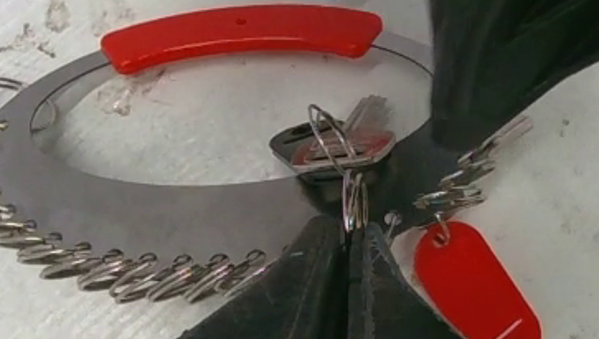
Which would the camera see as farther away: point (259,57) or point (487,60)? point (259,57)
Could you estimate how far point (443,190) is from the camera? 16.8 centimetres
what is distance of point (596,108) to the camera 21.6 centimetres
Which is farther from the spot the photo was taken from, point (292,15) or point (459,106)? point (292,15)
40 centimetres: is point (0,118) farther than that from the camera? no
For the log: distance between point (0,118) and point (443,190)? 12.8 centimetres
